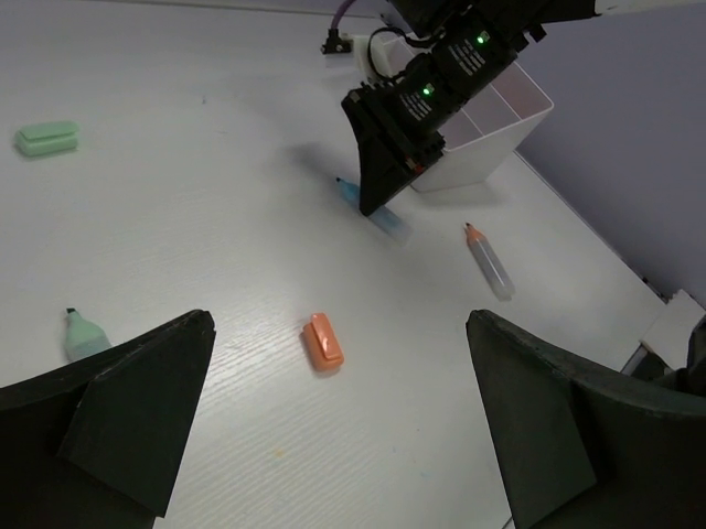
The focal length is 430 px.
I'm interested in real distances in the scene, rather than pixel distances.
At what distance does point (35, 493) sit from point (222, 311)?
0.902 feet

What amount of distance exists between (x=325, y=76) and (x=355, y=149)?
151 millimetres

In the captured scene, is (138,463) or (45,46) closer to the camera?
(138,463)

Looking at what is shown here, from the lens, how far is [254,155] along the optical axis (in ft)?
1.501

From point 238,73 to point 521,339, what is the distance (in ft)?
1.748

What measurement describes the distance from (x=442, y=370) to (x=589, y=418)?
1.074 ft

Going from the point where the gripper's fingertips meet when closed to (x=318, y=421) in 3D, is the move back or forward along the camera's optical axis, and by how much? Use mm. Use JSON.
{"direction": "forward", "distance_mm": 171}

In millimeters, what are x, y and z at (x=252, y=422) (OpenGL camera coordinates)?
(-73, -106, -301)

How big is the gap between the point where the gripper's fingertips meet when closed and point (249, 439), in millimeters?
187

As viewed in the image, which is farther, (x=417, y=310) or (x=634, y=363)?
(x=634, y=363)

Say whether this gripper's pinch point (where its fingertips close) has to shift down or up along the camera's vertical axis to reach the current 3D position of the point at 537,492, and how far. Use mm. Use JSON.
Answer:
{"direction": "down", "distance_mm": 34}

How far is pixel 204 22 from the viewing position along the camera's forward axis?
1.868ft

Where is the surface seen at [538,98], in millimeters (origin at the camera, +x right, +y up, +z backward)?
(225, 212, -528)

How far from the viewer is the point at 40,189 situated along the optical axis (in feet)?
1.109

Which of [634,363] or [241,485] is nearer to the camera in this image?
[241,485]

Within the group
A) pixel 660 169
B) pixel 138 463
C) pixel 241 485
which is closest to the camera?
pixel 138 463

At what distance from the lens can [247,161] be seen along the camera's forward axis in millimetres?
449

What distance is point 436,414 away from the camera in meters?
0.363

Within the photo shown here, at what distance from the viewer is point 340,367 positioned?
0.353 metres

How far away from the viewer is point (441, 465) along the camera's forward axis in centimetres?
33.8

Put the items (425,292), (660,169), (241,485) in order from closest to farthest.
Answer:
(241,485) → (425,292) → (660,169)

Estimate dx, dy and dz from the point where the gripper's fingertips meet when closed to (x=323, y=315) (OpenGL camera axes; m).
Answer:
(-0.021, -0.021, -0.207)

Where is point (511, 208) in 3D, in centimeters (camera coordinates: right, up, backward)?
(21.7, 8.6, -60.2)

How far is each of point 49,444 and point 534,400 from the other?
0.313 feet

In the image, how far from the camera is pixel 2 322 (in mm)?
274

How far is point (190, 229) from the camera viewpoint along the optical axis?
372mm

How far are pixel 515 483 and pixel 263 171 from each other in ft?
1.311
